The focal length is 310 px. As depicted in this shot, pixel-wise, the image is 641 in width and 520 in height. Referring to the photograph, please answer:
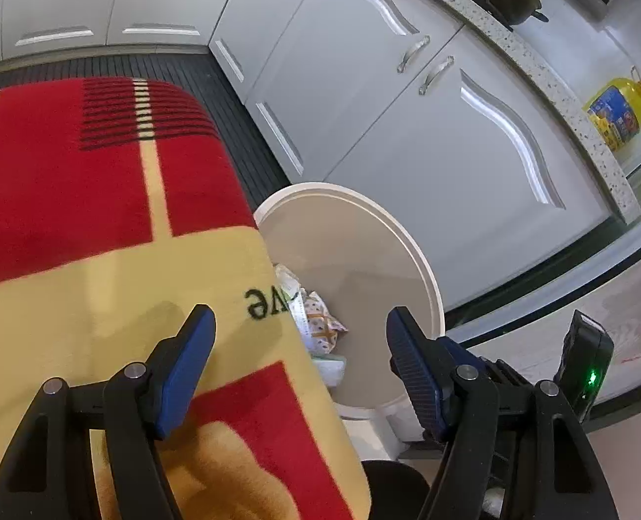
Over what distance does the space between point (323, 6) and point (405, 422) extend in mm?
1159

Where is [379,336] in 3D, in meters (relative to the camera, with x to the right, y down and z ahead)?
(0.089, 0.115, 0.444)

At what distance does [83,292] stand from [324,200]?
29.3 centimetres

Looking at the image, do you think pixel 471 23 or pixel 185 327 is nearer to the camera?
pixel 185 327

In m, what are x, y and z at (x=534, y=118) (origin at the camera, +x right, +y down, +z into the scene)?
(0.383, -0.237, 0.396)

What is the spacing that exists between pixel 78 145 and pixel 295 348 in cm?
18.9

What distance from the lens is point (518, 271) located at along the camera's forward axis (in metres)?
0.506

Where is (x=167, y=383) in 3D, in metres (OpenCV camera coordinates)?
(-0.042, 0.035, 0.073)

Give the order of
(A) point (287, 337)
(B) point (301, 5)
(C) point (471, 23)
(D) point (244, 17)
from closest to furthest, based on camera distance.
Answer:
(A) point (287, 337), (C) point (471, 23), (B) point (301, 5), (D) point (244, 17)

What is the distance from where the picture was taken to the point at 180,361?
0.082 m

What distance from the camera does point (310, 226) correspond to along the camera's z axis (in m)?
0.401

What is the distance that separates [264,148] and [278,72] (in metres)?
0.265

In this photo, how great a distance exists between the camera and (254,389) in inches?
5.74

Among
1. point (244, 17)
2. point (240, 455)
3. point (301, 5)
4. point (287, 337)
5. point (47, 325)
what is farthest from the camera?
point (244, 17)

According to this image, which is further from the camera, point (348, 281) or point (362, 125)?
point (362, 125)

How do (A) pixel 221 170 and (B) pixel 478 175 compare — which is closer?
(A) pixel 221 170

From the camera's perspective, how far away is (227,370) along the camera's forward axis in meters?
0.142

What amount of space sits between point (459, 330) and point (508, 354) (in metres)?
0.135

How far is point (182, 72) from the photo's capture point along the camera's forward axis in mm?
949

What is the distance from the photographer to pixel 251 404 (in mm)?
142

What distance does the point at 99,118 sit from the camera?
0.154 meters

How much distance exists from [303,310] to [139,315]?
33.2cm

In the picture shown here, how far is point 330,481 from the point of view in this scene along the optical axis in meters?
0.141
